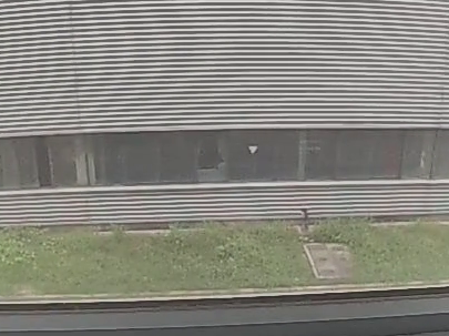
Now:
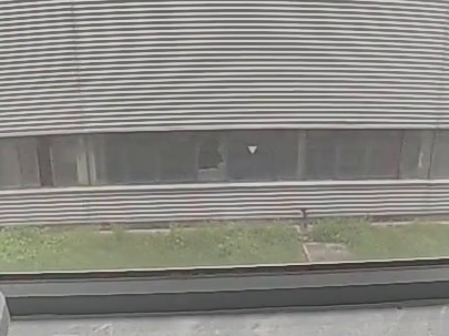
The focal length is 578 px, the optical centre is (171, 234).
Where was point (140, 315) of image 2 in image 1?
out of view
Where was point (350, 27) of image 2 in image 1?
[365, 32]
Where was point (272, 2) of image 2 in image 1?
[277, 4]
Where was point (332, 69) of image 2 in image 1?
[344, 79]
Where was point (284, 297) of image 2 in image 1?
[289, 331]
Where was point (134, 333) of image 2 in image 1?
out of view
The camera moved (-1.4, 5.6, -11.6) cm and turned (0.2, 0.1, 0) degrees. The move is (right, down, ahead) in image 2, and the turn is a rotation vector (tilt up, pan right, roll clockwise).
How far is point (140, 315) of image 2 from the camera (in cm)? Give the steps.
In image 1: out of view, so can't triangulate
Depth by eye ≈ 120.5 cm
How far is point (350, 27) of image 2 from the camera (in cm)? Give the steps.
In image 1: (365, 32)
Lens distortion: too large to triangulate
Depth by eye ≈ 105.7 cm
